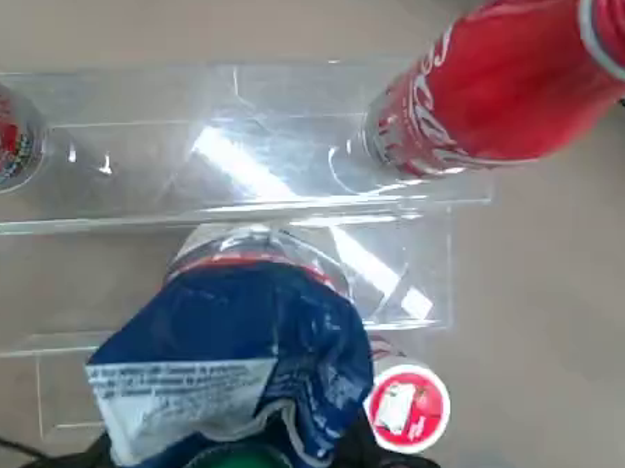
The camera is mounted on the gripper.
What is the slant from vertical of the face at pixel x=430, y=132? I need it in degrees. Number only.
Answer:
1
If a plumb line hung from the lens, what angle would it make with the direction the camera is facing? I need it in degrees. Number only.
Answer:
7
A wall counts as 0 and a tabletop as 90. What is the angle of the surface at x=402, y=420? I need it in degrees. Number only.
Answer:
90
